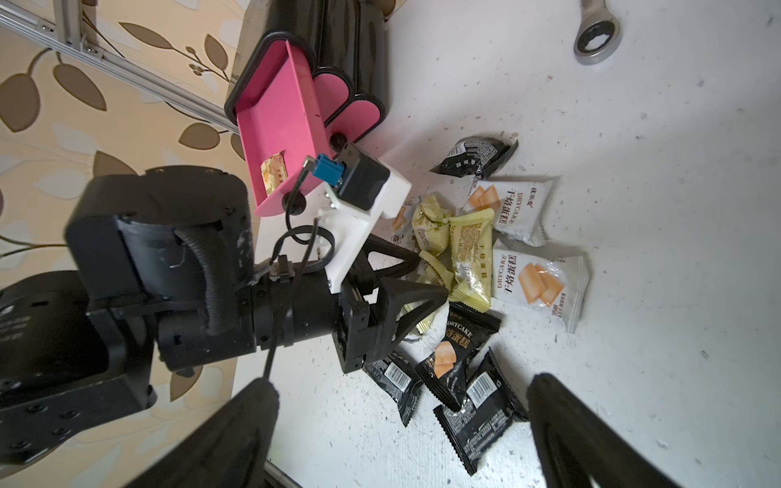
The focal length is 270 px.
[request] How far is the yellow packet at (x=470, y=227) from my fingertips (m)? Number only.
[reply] 0.18
